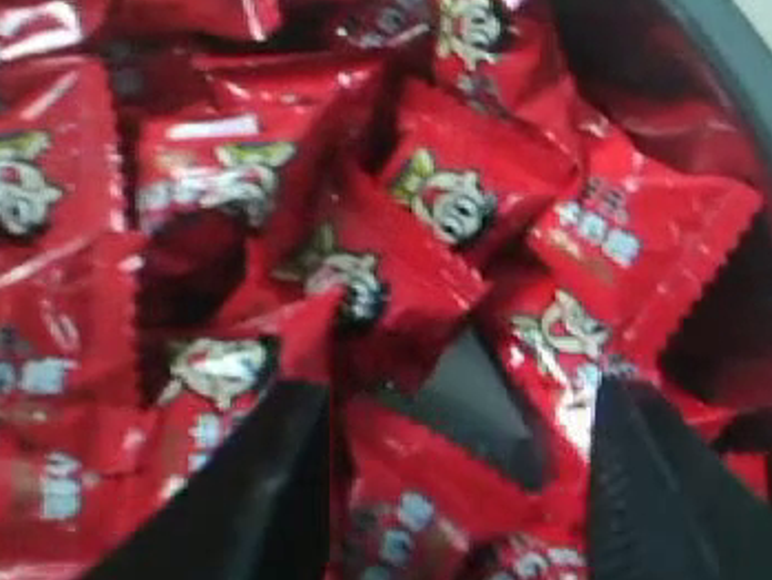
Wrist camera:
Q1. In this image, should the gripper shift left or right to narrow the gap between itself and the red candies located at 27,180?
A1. left

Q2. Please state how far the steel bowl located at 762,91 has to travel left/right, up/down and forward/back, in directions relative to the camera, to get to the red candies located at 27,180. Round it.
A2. left: 4 inches; down: 0 inches; back: 0 inches

